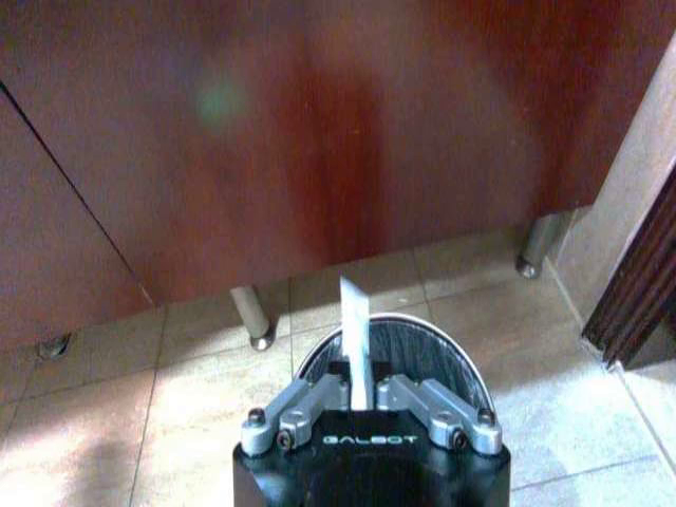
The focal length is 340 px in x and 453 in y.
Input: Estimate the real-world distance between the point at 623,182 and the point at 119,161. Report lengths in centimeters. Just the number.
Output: 69.3
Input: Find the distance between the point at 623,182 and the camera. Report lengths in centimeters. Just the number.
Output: 51.0
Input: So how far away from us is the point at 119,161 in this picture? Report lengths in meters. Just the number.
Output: 0.404
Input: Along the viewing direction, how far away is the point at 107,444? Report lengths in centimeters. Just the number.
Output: 65.2
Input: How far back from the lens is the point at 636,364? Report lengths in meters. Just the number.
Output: 0.591
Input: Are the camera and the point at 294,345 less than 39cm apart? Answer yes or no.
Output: No.
